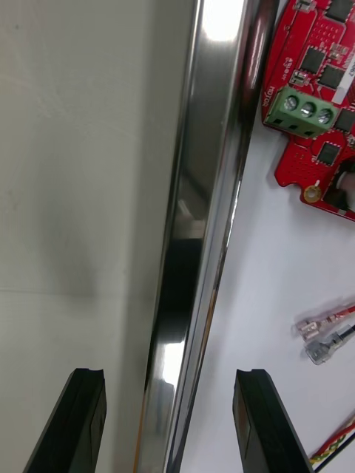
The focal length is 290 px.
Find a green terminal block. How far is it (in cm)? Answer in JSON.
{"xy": [291, 111], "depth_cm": 7.9}
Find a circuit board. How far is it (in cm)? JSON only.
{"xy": [308, 86], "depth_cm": 8.7}
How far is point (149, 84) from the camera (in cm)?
9.0
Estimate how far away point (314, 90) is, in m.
0.087
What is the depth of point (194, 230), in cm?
7.4
